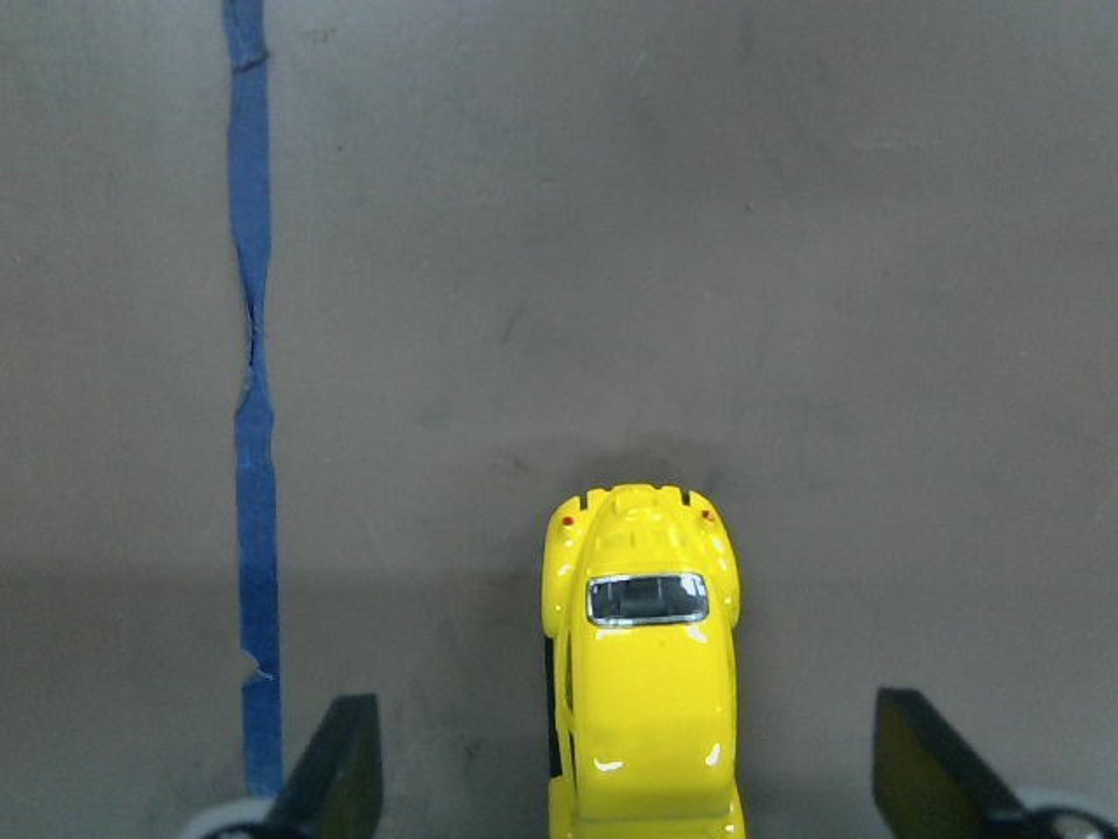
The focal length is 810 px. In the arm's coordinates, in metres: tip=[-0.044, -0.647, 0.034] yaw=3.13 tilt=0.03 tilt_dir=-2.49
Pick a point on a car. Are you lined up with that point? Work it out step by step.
Car: at (643, 700)
Spot straight below the gripper: (624, 717)
Offset right in the image ≈ 0.003 m
Offset up in the image ≈ 0.007 m
Image right, in the arm's axes = (cos(yaw), sin(yaw)) = (cos(3.13), sin(3.13)) = (-1.000, 0.012)
Image up, in the arm's axes = (-sin(yaw), cos(yaw)) = (-0.012, -1.000)
Move = offset right × image right + offset up × image up = 0.003 × (-1.000, 0.012) + 0.007 × (-0.012, -1.000) = (-0.003, -0.007) m
New position = tip + move = (-0.044, -0.647) + (-0.003, -0.007) = (-0.047, -0.654) m
Distance to move = √((-0.003)² + (-0.007)²) = 0.008 m
Lined up (within 0.02 m)? 0.008 < 0.02, so yes
